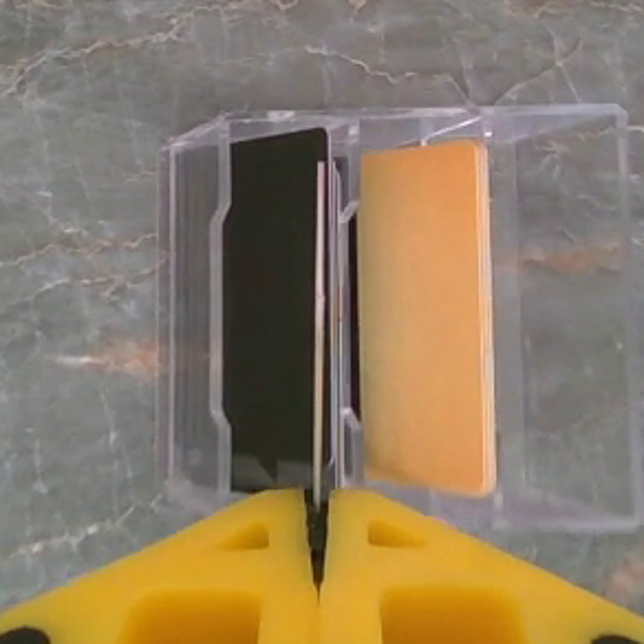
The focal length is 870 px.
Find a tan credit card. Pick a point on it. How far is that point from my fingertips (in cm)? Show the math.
Where the fingertips would meet: at (318, 539), depth ≈ 9.4 cm
Tan credit card: at (422, 243), depth ≈ 22.1 cm
Forward = object depth − fingertip depth = 22.1 − 9.4 = 12.7 cm
Right of the fingertips ≈ 2.8 cm
Down from the fingertips ≈ -2.8 cm
Total distance = √(forward² + right² + down²) = √(12.7² + 2.8² + (-2.8)²) = 13.3 cm
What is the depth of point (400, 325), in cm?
22.2
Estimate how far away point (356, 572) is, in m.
0.073
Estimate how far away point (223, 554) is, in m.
0.076
